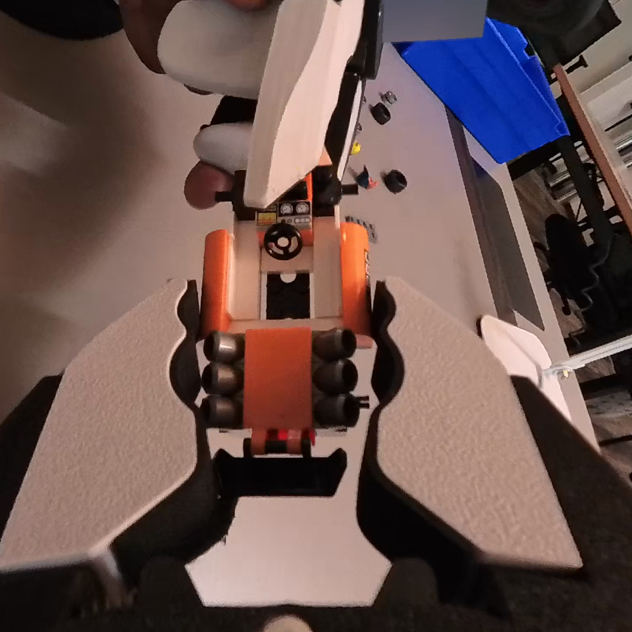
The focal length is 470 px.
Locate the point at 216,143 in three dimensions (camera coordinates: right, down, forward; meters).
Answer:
(-0.033, -0.056, 0.152)

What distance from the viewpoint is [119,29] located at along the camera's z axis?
0.256 m

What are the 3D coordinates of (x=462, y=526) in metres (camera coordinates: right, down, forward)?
(0.020, 0.029, 0.067)

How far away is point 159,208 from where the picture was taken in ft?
0.769

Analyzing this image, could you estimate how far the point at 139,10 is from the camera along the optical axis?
16.8cm

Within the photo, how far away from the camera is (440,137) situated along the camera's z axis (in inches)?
24.39

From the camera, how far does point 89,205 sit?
20.5cm

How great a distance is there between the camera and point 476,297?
19.59 inches

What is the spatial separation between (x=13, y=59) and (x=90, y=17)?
0.167ft

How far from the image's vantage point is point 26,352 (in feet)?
0.537

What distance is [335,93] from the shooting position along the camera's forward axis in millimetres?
134

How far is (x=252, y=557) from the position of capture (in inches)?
7.84

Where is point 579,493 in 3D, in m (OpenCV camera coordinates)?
(0.038, 0.026, 0.073)
